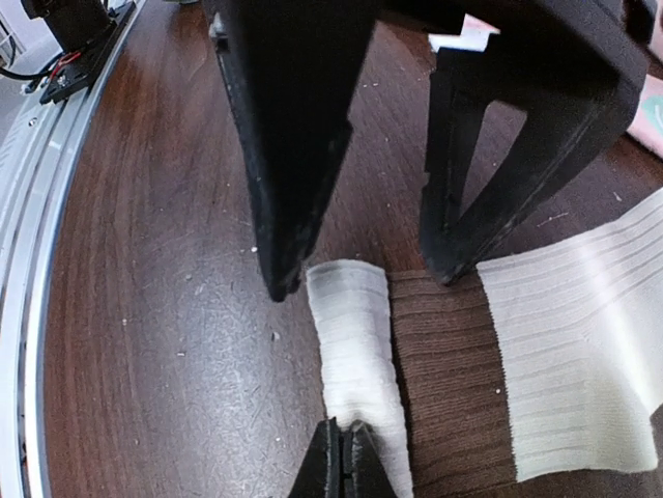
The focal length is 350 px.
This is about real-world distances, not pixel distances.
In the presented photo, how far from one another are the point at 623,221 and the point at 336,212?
0.428ft

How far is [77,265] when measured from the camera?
0.145 m

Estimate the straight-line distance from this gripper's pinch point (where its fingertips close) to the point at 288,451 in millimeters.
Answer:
22

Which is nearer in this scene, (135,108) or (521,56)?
(521,56)

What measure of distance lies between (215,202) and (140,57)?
210 millimetres

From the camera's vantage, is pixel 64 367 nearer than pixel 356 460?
No

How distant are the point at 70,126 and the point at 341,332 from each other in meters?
0.262

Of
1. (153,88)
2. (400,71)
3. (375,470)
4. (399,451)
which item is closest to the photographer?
(375,470)

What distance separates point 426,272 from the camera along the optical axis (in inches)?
4.87

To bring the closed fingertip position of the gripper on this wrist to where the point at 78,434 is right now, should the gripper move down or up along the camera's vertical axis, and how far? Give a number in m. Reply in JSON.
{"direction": "down", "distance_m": 0.024}

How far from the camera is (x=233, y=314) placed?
0.408 ft

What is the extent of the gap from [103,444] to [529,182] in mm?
171

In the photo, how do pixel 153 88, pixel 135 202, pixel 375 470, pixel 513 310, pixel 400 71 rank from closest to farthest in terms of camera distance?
pixel 375 470 → pixel 513 310 → pixel 135 202 → pixel 400 71 → pixel 153 88

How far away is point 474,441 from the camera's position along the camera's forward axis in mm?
94

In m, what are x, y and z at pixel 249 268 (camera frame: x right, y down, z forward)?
(-0.034, 0.008, 0.133)

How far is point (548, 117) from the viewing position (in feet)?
0.230

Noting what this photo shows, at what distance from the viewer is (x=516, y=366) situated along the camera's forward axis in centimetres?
10.3

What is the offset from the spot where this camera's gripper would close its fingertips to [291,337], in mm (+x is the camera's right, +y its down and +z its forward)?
(-17, -23, 26)

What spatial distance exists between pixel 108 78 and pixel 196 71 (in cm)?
10.7

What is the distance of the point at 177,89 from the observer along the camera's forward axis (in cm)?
20.3

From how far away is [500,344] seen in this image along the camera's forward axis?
0.107 metres

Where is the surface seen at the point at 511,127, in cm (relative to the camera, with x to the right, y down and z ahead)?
(8.7, -6.0, 15.4)

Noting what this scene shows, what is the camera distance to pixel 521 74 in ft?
0.248

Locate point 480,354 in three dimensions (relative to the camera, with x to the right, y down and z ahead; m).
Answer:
(0.048, 0.036, 0.107)

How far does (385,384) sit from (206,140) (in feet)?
0.485

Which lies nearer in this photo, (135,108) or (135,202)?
(135,202)

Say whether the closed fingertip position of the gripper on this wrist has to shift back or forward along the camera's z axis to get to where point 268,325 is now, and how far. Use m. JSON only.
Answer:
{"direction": "forward", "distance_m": 0.029}
